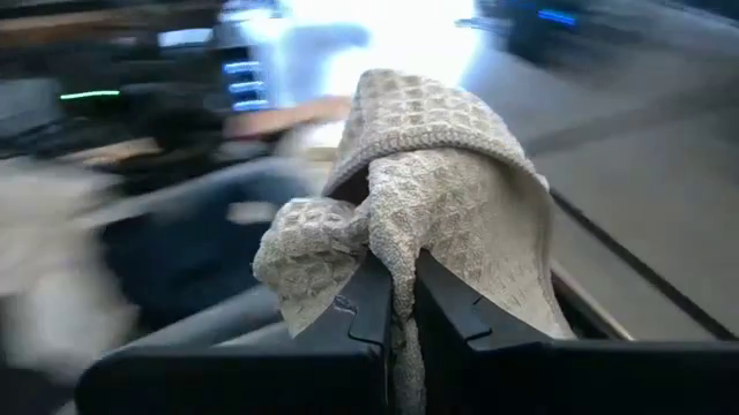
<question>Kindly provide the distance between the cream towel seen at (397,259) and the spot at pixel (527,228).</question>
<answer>Just about 7.5 cm.</answer>
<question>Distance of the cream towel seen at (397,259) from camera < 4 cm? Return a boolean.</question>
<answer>false</answer>
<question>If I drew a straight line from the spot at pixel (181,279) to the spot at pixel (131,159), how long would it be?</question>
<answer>I get 21.9 cm.</answer>
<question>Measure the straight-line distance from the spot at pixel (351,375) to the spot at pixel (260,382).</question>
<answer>About 0.9 cm, straight-line.</answer>
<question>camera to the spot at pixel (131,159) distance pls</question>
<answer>Roughly 49.5 cm from the viewpoint.</answer>
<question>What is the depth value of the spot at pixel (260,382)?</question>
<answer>It's 3.5 cm away.</answer>
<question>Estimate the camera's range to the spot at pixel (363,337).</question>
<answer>Looks like 6.0 cm.</answer>
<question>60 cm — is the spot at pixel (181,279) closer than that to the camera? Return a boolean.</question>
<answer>true</answer>
